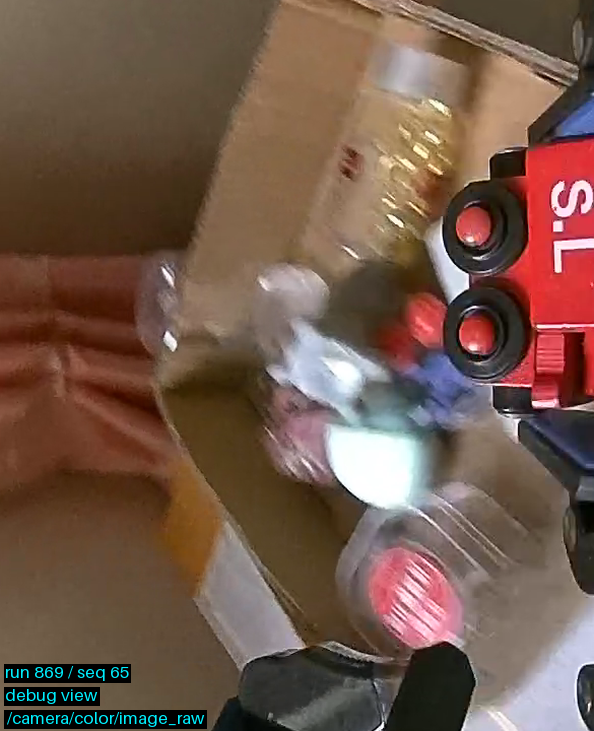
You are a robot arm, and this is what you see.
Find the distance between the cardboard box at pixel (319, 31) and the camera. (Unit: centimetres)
35.5

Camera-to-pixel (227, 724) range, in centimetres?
22.9

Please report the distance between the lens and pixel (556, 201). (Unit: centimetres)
11.0

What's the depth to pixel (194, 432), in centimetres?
41.7

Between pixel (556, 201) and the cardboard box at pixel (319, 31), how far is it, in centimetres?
28.4

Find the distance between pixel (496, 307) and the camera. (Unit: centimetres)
11.8

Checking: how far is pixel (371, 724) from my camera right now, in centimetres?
18.5

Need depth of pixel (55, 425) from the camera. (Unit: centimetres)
75.9

